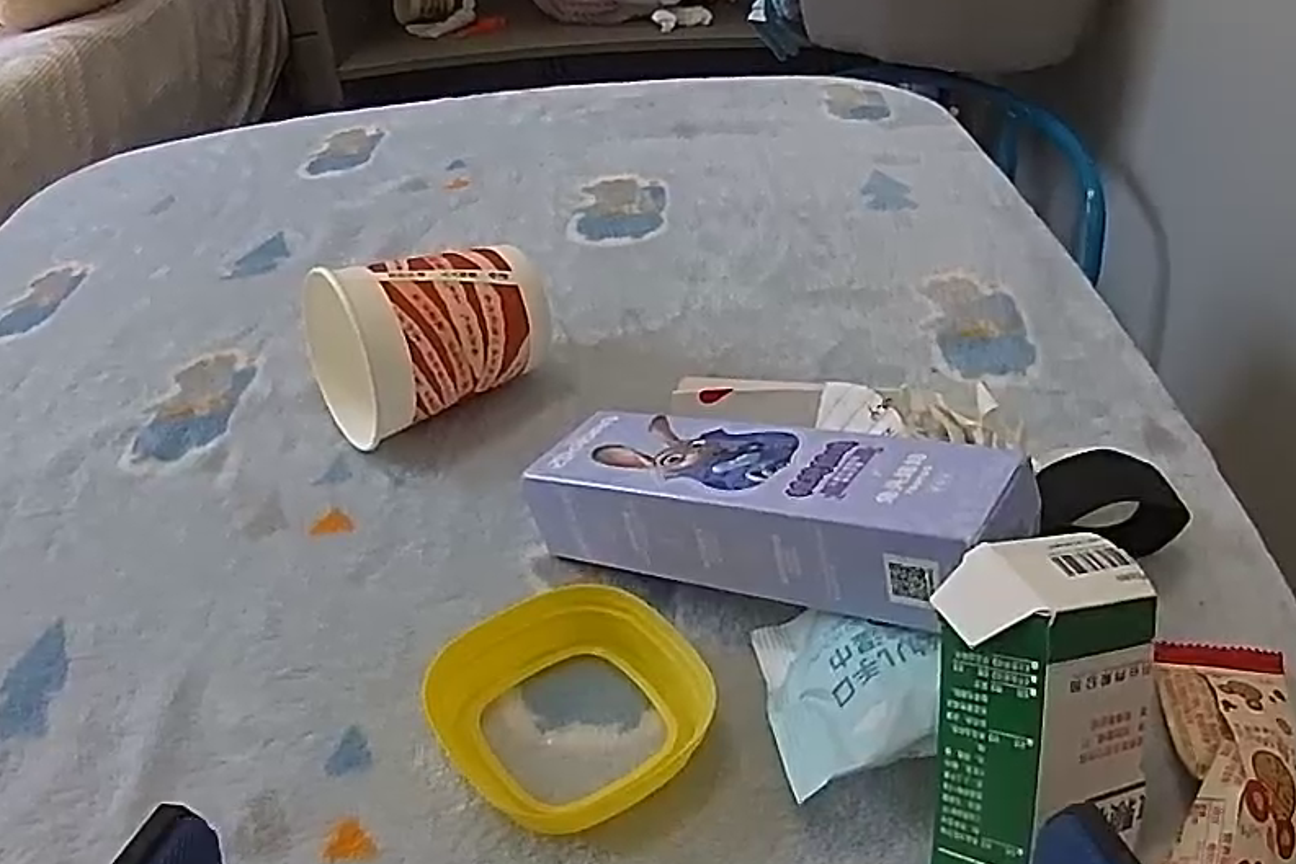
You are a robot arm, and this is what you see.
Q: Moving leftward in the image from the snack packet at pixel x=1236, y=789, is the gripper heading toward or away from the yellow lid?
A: toward
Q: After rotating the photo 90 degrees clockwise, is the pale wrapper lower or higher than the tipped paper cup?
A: lower
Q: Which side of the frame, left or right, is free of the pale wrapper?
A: left
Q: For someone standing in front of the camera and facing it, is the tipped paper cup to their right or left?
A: right
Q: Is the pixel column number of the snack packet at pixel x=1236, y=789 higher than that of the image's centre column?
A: yes
